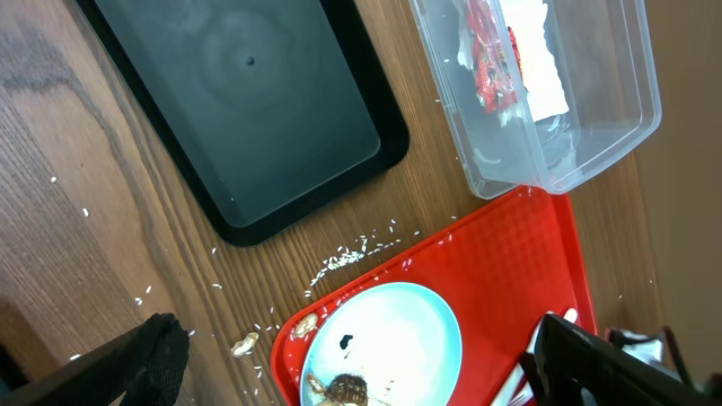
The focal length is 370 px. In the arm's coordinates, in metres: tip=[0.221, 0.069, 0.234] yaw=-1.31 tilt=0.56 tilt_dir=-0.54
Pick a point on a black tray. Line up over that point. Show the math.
Black tray: pixel (307, 95)
Spot straight below the gripper: (243, 221)
Gap right in the image ≈ 0.057 m
Gap up in the image ≈ 0.114 m
Image right, in the arm's axes = (cos(yaw), sin(yaw)) = (cos(-1.31), sin(-1.31)) = (0.258, -0.966)
Image up, in the arm's axes = (-sin(yaw), cos(yaw)) = (0.966, 0.258)
Move = gap right · image right + gap up · image up = 0.057 · (0.258, -0.966) + 0.114 · (0.966, 0.258) = (0.125, -0.026) m
Target = tip + move = (0.221, 0.069) + (0.125, -0.026) = (0.346, 0.043) m
Length of the move = √(0.125² + (-0.026)²) = 0.128 m
Already lined up (within 0.02 m)? 0.128 ≥ 0.02, so no
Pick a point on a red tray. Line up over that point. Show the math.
Red tray: pixel (500, 264)
Spot straight below the gripper: (243, 221)
Gap right in the image ≈ 0.300 m
Gap up in the image ≈ -0.067 m
Image right, in the arm's axes = (cos(yaw), sin(yaw)) = (cos(-1.31), sin(-1.31)) = (0.258, -0.966)
Image up, in the arm's axes = (-sin(yaw), cos(yaw)) = (0.966, 0.258)
Move = gap right · image right + gap up · image up = 0.300 · (0.258, -0.966) + (-0.067) · (0.966, 0.258) = (0.013, -0.307) m
Target = tip + move = (0.221, 0.069) + (0.013, -0.307) = (0.234, -0.238) m
Length of the move = √(0.013² + (-0.307)²) = 0.307 m
Already lined up (within 0.02 m)? 0.307 ≥ 0.02, so no
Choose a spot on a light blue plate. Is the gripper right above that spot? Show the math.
Light blue plate: pixel (402, 353)
Spot straight below the gripper: (243, 221)
Gap right in the image ≈ 0.160 m
Gap up in the image ≈ -0.149 m
Image right, in the arm's axes = (cos(yaw), sin(yaw)) = (cos(-1.31), sin(-1.31)) = (0.258, -0.966)
Image up, in the arm's axes = (-sin(yaw), cos(yaw)) = (0.966, 0.258)
Move = gap right · image right + gap up · image up = 0.160 · (0.258, -0.966) + (-0.149) · (0.966, 0.258) = (-0.103, -0.193) m
Target = tip + move = (0.221, 0.069) + (-0.103, -0.193) = (0.118, -0.124) m
Length of the move = √((-0.103)² + (-0.193)²) = 0.219 m
Lined up (within 0.02 m)? 0.219 ≥ 0.02, so no
